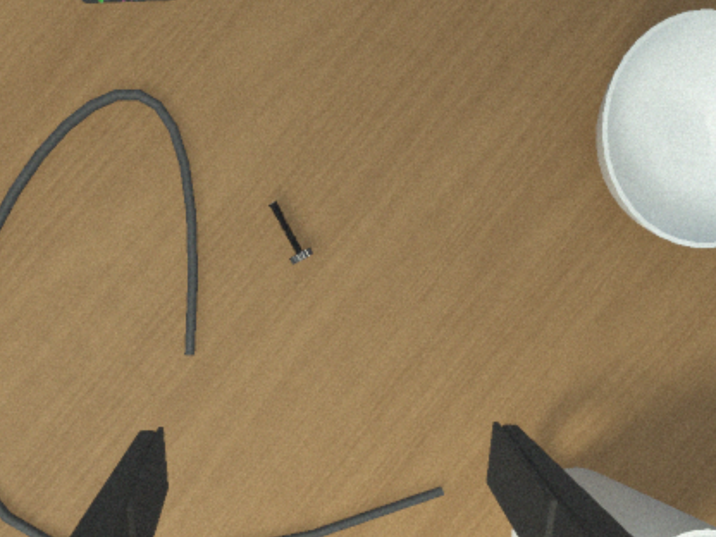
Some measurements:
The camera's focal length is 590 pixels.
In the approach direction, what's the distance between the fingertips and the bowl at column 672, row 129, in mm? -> 291 mm
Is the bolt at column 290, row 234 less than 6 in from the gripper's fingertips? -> no
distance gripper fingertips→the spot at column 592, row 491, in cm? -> 29.6 cm
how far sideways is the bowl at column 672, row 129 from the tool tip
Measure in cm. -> right 24.7 cm
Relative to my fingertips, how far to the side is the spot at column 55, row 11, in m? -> left 0.134 m
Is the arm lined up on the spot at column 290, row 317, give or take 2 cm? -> no
